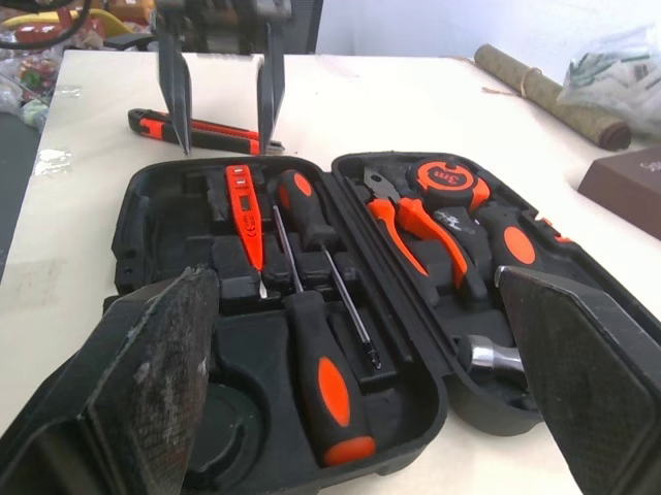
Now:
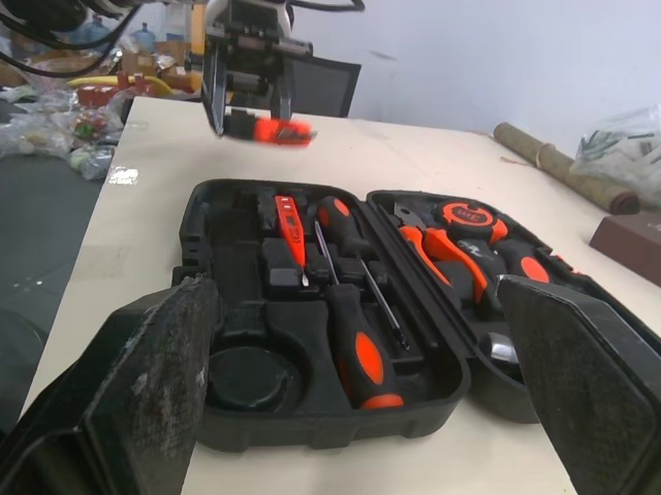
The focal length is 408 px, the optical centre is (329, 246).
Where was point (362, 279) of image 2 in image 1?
[327, 278]
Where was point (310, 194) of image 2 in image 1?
[267, 168]
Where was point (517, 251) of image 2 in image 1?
[501, 218]
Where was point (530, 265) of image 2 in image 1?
[515, 237]
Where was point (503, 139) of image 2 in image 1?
[485, 64]
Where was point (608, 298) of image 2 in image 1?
[598, 270]
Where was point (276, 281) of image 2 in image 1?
[229, 293]
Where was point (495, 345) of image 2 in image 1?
[476, 351]
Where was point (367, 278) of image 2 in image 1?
[333, 276]
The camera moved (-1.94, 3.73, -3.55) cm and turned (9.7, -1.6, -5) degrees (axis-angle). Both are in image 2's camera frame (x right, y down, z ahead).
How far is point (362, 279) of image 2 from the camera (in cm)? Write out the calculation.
Same point in image 1: (327, 278)
Lens distortion: small
With the camera's turn undone = (327, 278) rotated by (-9.7, 1.6, 5) degrees = (333, 349)
Parallax in y = 349 − 279 = 70 px
Pixels from centre = 349 − 246 = 103 px
Depth = (focal length × move down − pixels from centre × move ahead) ÷ parallax = (408 × 3.73 − 103 × (-3.55)) ÷ 70 = (1521.84 − (-365.65)) ÷ 70 = 1887.49 ÷ 70 = 27.0 cm
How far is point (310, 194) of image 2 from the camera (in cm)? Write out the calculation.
Same point in image 1: (267, 168)
Lens distortion: small
With the camera's turn undone = (267, 168) rotated by (-9.7, 1.6, 5) degrees = (284, 234)
Parallax in y = 234 − 194 = 40 px
Pixels from centre = 234 − 246 = -12 px
Depth = (focal length × move down − pixels from centre × move ahead) ÷ parallax = (408 × 3.73 − (-12) × (-3.55)) ÷ 40 = (1521.84 − 42.6) ÷ 40 = 1479.24 ÷ 40 = 37.0 cm
